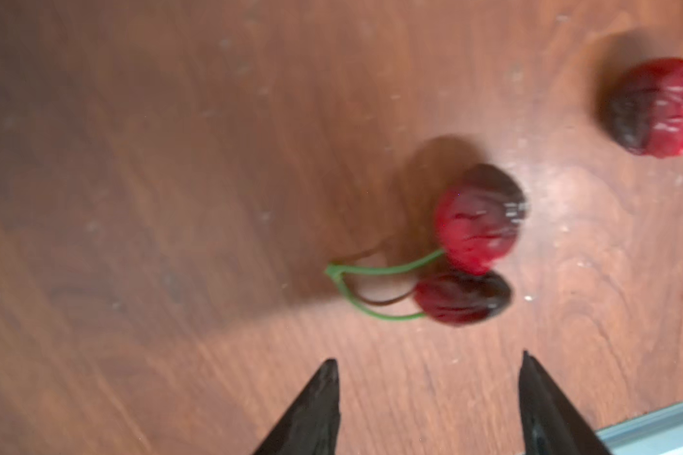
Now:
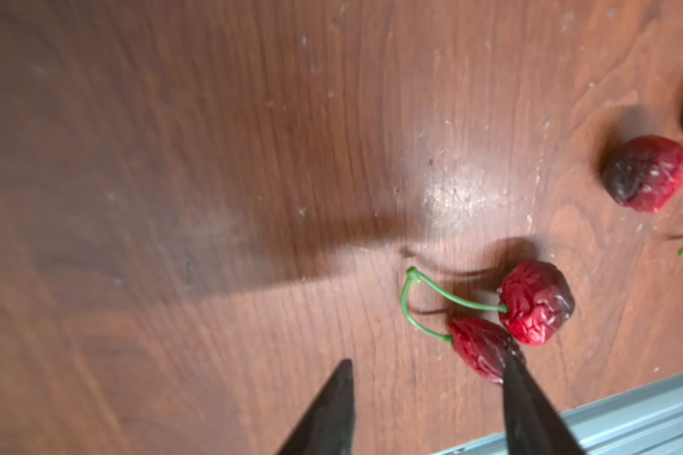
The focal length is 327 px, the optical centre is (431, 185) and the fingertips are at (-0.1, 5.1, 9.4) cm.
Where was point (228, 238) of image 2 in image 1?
[202, 252]
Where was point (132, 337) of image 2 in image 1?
[140, 357]
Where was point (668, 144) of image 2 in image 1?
[673, 64]
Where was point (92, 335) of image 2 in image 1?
[106, 357]
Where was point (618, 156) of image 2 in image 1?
[616, 94]
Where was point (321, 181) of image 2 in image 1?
[276, 183]
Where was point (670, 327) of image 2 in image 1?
out of view
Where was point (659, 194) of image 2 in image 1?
[680, 130]
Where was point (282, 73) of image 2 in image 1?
[212, 81]
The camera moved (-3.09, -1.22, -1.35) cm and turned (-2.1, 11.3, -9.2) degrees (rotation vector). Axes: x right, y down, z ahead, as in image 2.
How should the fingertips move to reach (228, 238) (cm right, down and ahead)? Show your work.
Match in image 1: (202, 252)
Lens distortion: small
Without the rotation = (202, 252) rotated by (2.1, -11.3, 9.2) degrees = (82, 201)
Disparity in x = 82 - 228 = -146 px
Pixels from centre = 82 - 431 = -349 px
Depth = (focal length * move right - pixels from centre * move ahead) / disparity = (327 * (-3.09) - (-349) * (-1.35)) / (-146) = (-1010.43 - 471.15) / (-146) = -1481.58 / (-146) = 10.1 cm
Right of the camera = (x - centre x) * depth / focal length = (228 - 431) * 10.1 / 327 = -6.3 cm
Down from the camera = (y - centre y) * depth / focal length = (238 - 185) * 10.1 / 327 = 1.6 cm
Offset = (right, down, depth) - fingertips = (-6.3, 1.6, 10.1) - (-0.1, 5.1, 9.4) = (-6.2, -3.5, 0.7) cm
If I closed now, would that point be between the fingertips? no
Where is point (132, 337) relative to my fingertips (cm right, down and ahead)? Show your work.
Match in image 1: (140, 357)
Lens distortion: small
Without the rotation = (140, 357) rotated by (2.1, -11.3, 9.2) degrees = (-26, 317)
Disparity in x = -26 - 132 = -158 px
Pixels from centre = -26 - 431 = -457 px
Depth = (focal length * move right - pixels from centre * move ahead) / disparity = (327 * (-3.09) - (-457) * (-1.35)) / (-158) = (-1010.43 - 616.95) / (-158) = -1627.38 / (-158) = 10.3 cm
Right of the camera ≈ -9.5 cm
Down from the camera ≈ 4.5 cm
Offset = (right, down, depth) - fingertips = (-9.5, 4.5, 10.3) - (-0.1, 5.1, 9.4) = (-9.4, -0.6, 0.9) cm
If I closed now, would that point be between the fingertips? no
